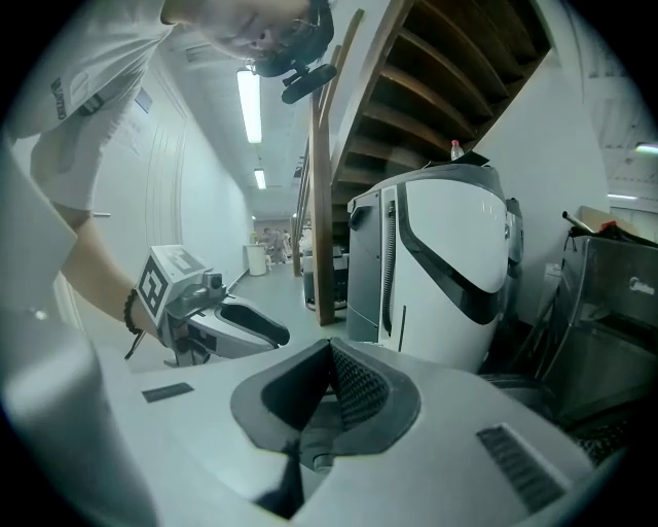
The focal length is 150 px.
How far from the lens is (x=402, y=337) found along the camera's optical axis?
508mm

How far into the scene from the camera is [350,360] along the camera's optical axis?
84mm

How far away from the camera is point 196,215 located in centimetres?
145.0

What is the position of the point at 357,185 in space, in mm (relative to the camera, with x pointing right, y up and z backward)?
(240, 702, -1340)

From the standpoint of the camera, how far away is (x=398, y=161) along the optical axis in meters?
1.13

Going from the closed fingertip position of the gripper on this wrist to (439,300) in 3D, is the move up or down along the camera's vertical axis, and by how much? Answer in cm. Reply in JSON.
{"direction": "down", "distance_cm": 5.8}

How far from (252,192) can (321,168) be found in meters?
3.31

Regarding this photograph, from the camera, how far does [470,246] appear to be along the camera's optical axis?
33.5cm

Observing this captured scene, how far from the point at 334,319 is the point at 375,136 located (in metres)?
1.63

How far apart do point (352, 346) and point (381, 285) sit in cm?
52.7

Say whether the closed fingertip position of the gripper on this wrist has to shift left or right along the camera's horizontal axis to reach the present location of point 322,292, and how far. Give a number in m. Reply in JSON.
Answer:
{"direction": "left", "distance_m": 0.073}

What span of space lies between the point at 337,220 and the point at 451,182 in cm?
142.1

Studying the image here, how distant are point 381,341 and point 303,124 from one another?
264.6 centimetres

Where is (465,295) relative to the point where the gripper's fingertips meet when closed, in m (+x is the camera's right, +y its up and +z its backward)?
(0.380, -0.041, -0.245)

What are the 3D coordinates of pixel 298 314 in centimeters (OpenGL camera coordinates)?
(-35.2, -56.6, -162.5)

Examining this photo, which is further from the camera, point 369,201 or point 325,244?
point 325,244

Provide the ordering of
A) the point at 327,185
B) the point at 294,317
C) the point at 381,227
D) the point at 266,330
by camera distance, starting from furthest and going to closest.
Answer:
1. the point at 294,317
2. the point at 327,185
3. the point at 381,227
4. the point at 266,330

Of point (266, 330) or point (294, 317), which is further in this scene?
point (294, 317)

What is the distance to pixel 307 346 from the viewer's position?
94 millimetres

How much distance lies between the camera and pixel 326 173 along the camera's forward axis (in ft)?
3.98

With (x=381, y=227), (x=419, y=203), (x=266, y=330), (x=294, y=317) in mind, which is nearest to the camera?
(x=266, y=330)

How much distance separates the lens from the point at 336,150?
105.2 cm

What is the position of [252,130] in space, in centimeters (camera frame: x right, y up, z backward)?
(-97.2, 162.9, -146.3)

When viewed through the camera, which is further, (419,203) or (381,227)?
(381,227)

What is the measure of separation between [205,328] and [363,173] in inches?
58.21

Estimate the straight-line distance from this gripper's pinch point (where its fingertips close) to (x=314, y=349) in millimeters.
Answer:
16

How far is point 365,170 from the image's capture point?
4.138 ft
